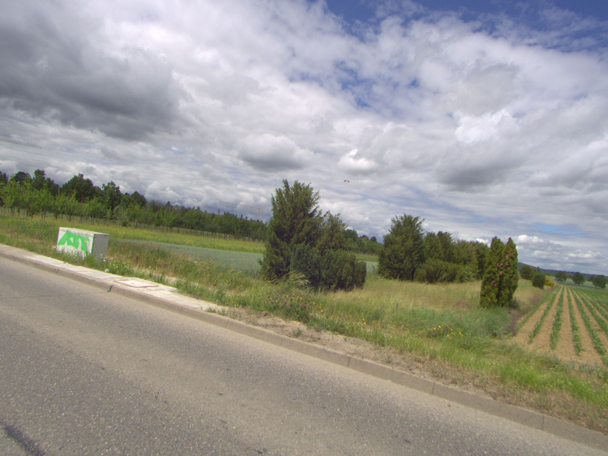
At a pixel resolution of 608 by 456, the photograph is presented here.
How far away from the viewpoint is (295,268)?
664 inches

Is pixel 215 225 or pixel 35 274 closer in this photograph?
pixel 35 274

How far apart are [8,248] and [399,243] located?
2520cm

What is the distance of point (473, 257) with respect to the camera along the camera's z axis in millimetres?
49756

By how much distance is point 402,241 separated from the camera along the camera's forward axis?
31.0 metres

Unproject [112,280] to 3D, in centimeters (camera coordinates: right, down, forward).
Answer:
(-397, 105, 778)

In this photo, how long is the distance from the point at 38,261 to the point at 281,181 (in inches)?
452

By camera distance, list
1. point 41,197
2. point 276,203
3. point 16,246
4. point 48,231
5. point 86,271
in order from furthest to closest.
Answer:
point 41,197 → point 48,231 → point 276,203 → point 16,246 → point 86,271

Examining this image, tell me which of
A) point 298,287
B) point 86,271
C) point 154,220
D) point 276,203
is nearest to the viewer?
point 86,271

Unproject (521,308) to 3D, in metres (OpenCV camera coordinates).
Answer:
(14.27, 5.08, 24.48)

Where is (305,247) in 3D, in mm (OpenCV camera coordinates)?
(76, 876, 17277)

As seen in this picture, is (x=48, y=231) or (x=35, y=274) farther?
(x=48, y=231)

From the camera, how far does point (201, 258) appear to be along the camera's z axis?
67.2 ft

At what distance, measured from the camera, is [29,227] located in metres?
30.4

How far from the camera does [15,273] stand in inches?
303

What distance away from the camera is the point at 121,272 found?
344 inches

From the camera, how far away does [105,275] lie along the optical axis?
8161 mm

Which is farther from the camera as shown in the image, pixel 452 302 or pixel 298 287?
pixel 452 302

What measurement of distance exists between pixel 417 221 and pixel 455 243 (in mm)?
11924

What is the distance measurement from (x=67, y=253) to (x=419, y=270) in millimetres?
26122

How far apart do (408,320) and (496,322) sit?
454 cm

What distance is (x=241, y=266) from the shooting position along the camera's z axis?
67.7ft

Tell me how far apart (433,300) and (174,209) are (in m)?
63.1
